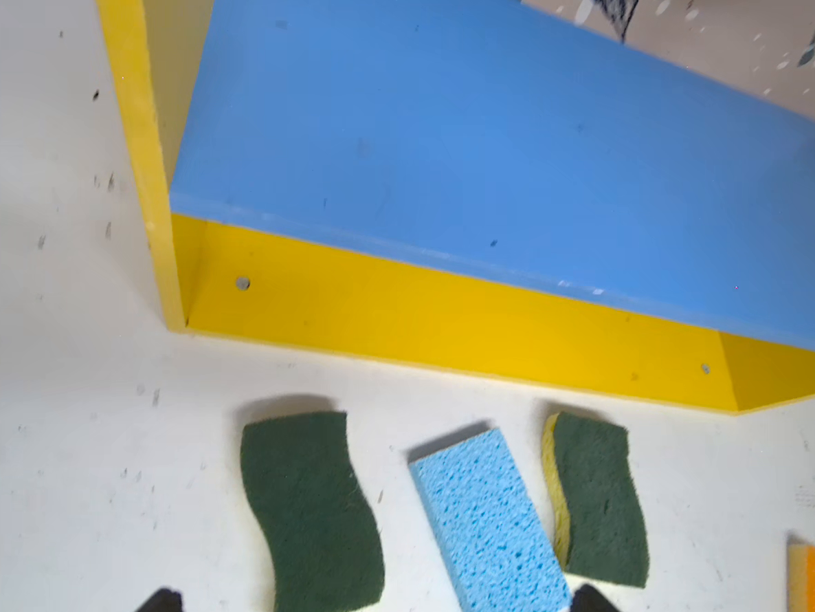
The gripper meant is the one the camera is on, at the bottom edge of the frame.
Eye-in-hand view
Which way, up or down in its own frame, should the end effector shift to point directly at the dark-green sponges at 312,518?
down
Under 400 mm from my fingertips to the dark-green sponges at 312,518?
yes
